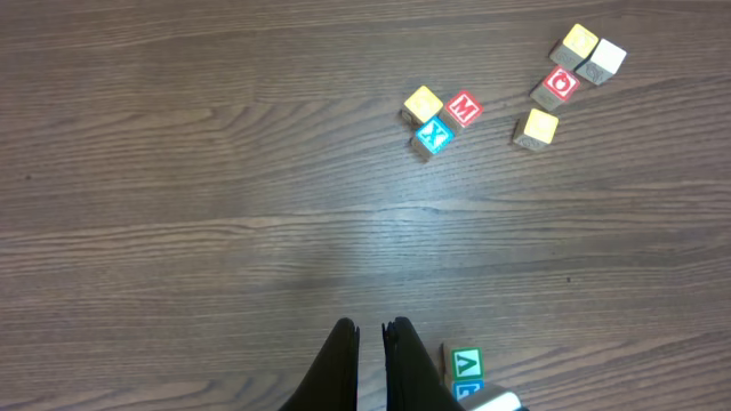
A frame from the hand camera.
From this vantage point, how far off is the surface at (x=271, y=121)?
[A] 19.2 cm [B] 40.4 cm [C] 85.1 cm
B
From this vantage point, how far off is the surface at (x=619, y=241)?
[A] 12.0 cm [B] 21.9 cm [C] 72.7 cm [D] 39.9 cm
D
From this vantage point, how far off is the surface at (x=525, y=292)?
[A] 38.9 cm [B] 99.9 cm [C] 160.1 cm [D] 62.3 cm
A
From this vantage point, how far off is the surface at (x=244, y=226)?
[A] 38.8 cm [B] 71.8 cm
A
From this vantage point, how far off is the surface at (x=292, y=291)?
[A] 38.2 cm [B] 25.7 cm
A
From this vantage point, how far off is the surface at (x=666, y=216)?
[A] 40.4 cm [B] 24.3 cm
A
